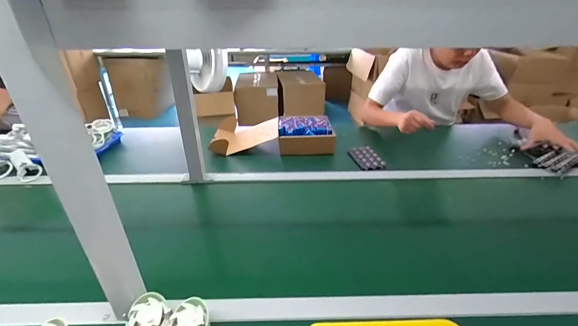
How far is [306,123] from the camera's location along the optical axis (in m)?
1.077

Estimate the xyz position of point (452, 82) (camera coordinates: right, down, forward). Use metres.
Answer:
(0.649, -0.320, 1.165)

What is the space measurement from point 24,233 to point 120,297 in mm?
563

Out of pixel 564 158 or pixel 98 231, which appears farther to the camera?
pixel 564 158

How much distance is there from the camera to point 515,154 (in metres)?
1.009

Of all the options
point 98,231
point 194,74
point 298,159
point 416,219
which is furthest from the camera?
point 194,74

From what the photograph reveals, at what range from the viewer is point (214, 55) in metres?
1.412

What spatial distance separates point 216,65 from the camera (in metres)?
1.432

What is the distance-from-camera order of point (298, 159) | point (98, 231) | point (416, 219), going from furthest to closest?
point (416, 219)
point (298, 159)
point (98, 231)

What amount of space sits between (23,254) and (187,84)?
64.2 cm

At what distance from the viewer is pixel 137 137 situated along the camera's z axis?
3.551ft

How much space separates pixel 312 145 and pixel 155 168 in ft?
1.916

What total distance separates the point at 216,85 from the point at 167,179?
0.768m

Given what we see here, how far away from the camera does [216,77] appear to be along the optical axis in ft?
4.788

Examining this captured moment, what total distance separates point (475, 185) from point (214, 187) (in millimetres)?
930

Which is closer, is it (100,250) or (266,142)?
(100,250)

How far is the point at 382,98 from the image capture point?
119.7 centimetres

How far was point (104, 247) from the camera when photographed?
43.4 centimetres

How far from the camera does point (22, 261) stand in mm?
789

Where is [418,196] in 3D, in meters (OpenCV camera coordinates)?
(0.553, 0.142, 1.254)

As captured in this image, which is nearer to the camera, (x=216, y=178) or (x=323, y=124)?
(x=216, y=178)

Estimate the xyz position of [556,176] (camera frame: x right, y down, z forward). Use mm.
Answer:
(830, 41, 912)

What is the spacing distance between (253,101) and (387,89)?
1871mm
